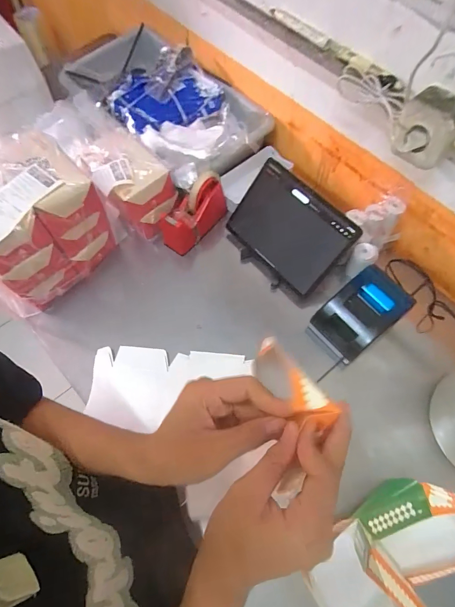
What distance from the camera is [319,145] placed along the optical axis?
0.76m

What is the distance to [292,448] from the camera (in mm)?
230

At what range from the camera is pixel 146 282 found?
0.76m

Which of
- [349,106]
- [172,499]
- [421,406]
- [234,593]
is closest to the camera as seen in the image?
[234,593]

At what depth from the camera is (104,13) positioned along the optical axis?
1215 mm

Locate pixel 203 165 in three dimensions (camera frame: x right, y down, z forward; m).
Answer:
(-0.052, -0.275, 0.762)

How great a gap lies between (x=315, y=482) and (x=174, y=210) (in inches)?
26.00

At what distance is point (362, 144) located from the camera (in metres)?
0.67

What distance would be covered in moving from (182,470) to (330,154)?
2.318 ft

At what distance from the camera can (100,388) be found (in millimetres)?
619

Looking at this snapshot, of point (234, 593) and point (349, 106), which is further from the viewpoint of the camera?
point (349, 106)

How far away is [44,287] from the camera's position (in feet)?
2.18

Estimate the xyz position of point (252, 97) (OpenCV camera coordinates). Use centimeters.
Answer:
(5.4, -44.4, 84.3)

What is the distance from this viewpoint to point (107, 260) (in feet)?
2.50

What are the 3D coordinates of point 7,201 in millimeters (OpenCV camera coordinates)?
(-359, -155, 578)

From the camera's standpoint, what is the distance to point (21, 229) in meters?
0.58

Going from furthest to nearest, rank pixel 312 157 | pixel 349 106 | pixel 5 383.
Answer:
pixel 312 157 > pixel 349 106 > pixel 5 383

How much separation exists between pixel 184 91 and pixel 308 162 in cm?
32.2

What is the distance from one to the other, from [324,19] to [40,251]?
0.61 meters

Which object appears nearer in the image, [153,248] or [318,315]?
[318,315]

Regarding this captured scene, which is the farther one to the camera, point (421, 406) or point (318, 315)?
point (421, 406)

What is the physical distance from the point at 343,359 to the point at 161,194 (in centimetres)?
48.6

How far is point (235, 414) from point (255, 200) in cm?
55.3
